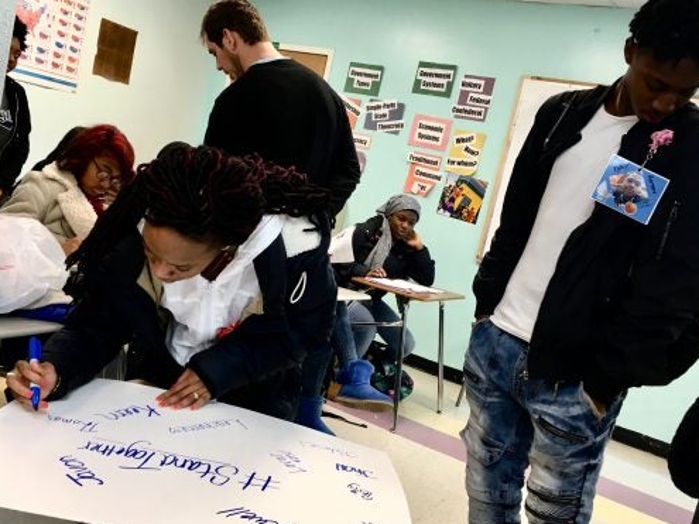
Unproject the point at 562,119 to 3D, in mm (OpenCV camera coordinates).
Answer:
(432, -290, 1240)

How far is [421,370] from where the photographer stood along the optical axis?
14.7 feet

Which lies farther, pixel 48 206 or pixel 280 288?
pixel 48 206

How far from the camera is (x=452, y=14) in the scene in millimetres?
4397

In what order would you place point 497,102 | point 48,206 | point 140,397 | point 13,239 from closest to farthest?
1. point 140,397
2. point 13,239
3. point 48,206
4. point 497,102

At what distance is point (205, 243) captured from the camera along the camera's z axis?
99 cm

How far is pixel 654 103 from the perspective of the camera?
1.05 m

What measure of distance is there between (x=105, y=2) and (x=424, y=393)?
3601 millimetres

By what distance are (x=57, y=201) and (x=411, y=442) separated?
1952 millimetres

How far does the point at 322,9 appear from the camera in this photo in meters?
4.92

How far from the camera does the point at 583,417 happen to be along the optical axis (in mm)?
1100

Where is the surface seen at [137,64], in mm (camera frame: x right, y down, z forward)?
(-1691, -1578, 4762)

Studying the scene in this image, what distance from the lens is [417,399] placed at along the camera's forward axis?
3.81 meters

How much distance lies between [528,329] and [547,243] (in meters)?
0.17

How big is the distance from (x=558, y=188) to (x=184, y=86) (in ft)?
15.3

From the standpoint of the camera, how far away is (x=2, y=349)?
7.58ft

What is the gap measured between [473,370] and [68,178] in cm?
169

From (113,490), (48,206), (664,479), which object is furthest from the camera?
(664,479)

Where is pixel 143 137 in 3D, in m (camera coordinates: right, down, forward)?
(-1.72, -1.04, 4.99)

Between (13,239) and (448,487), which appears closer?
(13,239)

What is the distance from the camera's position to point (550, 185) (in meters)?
1.23

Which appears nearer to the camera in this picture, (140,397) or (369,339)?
(140,397)

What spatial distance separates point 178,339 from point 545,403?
687 mm
